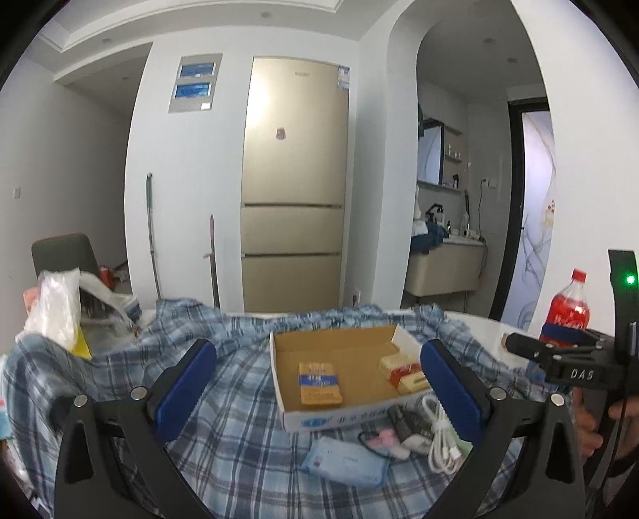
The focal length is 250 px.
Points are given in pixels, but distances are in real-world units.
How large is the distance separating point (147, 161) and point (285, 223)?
1.178 m

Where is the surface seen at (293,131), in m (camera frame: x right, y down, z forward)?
(-0.127, -0.673, 1.065)

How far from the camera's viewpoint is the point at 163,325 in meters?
0.382

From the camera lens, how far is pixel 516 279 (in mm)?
1574

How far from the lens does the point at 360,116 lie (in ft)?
5.078

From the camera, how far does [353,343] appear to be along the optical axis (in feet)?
1.437

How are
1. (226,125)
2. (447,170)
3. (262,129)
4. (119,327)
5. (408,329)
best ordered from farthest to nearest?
(447,170)
(226,125)
(262,129)
(408,329)
(119,327)

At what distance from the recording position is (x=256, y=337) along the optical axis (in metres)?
0.438

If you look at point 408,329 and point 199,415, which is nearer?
point 199,415

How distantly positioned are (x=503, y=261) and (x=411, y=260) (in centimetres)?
95.2

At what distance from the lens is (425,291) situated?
5.358ft

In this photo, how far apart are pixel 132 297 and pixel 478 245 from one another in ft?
6.795

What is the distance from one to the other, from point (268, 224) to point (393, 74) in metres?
1.256

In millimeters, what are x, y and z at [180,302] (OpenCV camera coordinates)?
(-293, 71, 456)

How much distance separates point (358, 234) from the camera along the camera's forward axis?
5.538 feet

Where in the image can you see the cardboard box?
[336,359]

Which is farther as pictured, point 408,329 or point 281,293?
point 281,293

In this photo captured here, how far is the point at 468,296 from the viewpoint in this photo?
2.079 m
